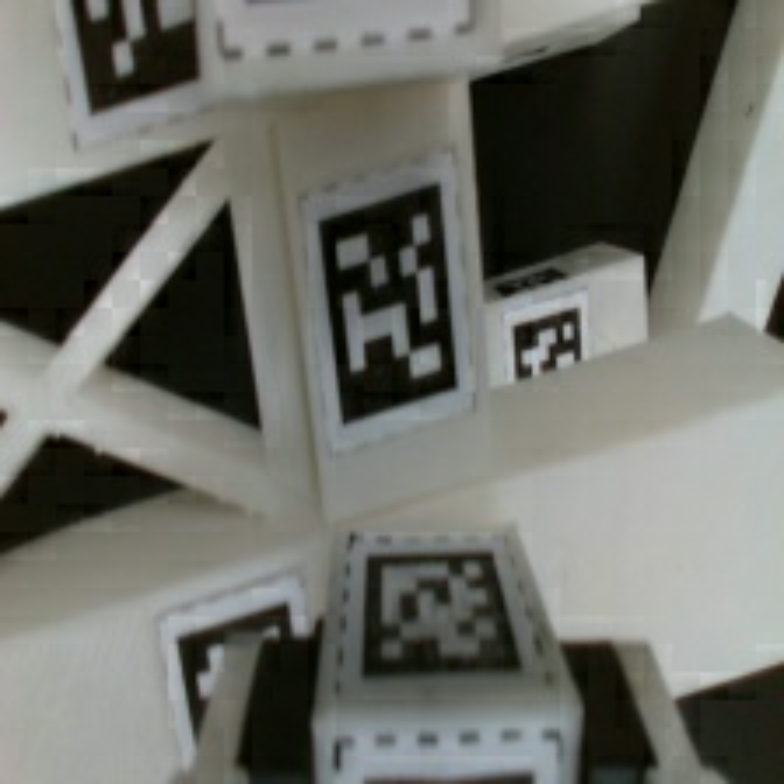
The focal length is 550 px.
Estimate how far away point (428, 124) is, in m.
0.09
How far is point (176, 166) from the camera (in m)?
0.18
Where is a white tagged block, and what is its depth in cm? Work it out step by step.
Location: (442, 659)
Edge pixels: (323, 658), (561, 658)
Apparent span = 561 - 323 = 238 px
True span ≈ 2.9 cm
Depth = focal length * true span / apparent span = 550 * 2.9 / 238 = 6.7 cm
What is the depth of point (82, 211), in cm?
18.2
